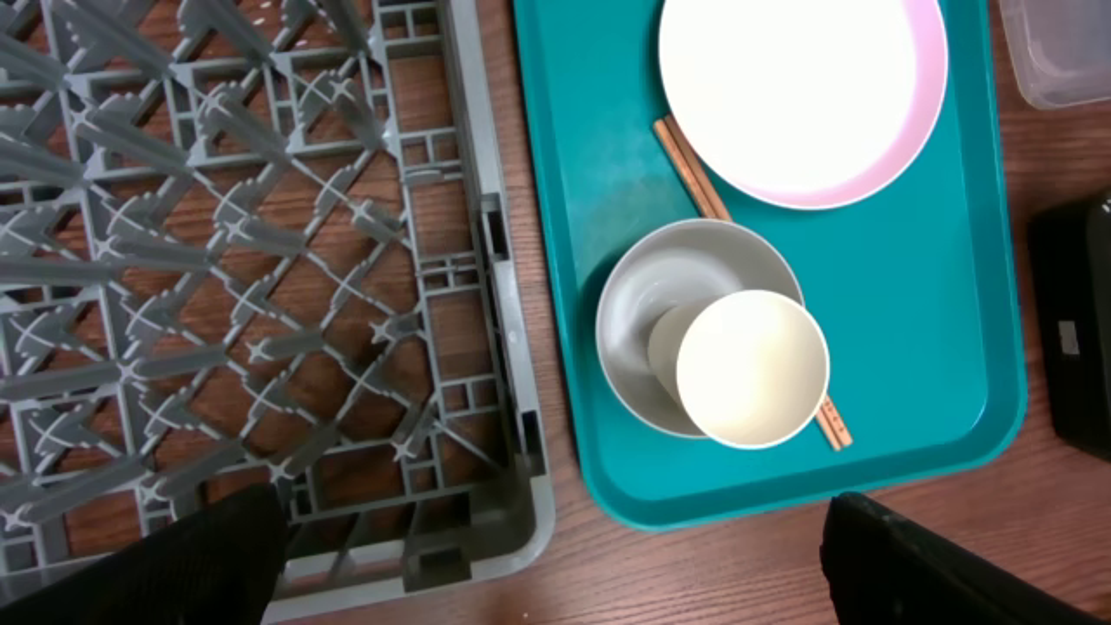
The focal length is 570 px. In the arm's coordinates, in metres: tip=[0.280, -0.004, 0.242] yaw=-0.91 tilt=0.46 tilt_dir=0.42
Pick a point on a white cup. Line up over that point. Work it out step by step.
White cup: pixel (738, 349)
Going straight down, the gripper lands at: (512, 389)
Offset right in the picture ~ 0.108 m
Offset up in the picture ~ 0.016 m
Picture right, in the arm's axes = (cos(yaw), sin(yaw)) = (cos(-0.91), sin(-0.91)) = (0.614, -0.790)
Picture up, in the arm's axes = (-sin(yaw), cos(yaw)) = (0.790, 0.614)
Move = offset right * picture right + offset up * picture up = 0.108 * (0.614, -0.790) + 0.016 * (0.790, 0.614) = (0.079, -0.075) m
Goal = tip + move = (0.280, -0.004) + (0.079, -0.075) = (0.359, -0.079) m
Distance to move = sqrt(0.079**2 + (-0.075)**2) = 0.109 m
Lined up to begin with (within 0.02 m)? 0.109 >= 0.02, so no
